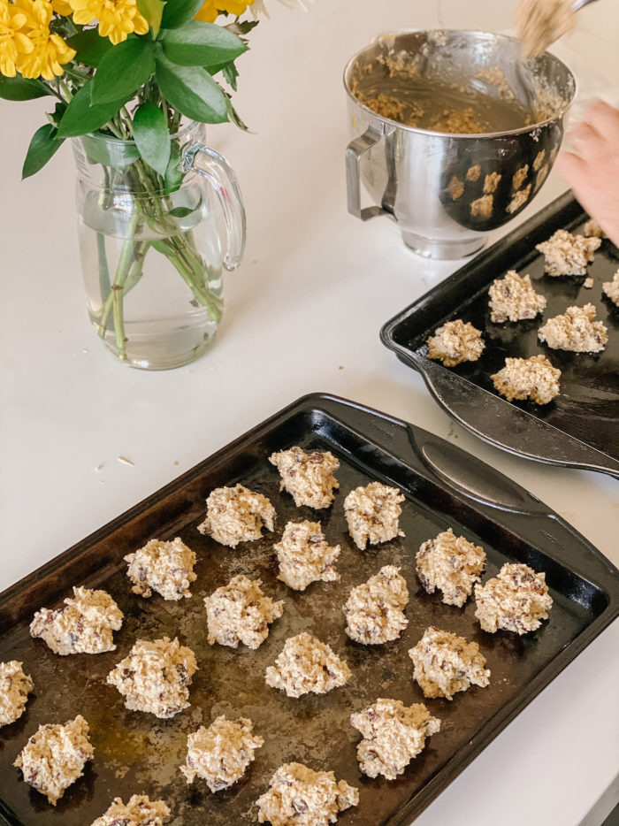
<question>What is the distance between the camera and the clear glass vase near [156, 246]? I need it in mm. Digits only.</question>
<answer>1150</answer>
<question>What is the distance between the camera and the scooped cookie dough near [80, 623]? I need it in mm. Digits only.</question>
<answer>1023</answer>
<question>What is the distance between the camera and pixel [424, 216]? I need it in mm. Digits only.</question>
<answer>1306</answer>
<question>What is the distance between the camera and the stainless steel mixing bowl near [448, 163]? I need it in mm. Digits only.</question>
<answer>1245</answer>
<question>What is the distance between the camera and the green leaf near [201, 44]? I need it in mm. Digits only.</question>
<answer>971</answer>
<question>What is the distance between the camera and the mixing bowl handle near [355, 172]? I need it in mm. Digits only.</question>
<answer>1290</answer>
